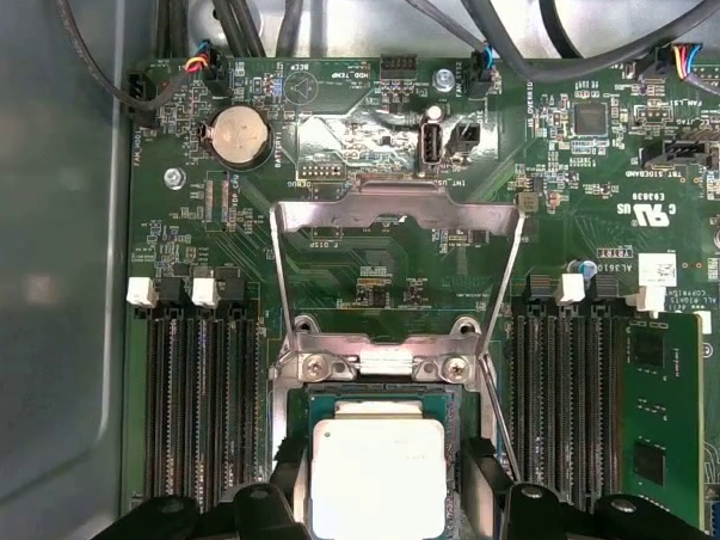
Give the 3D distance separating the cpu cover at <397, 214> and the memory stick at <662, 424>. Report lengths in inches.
4.0 inches
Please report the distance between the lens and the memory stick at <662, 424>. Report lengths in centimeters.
13.8 centimeters
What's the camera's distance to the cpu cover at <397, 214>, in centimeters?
16.2 centimeters
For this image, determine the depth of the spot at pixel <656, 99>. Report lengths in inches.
6.6 inches
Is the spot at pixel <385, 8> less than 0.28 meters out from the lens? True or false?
true
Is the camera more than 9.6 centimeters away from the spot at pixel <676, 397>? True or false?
true
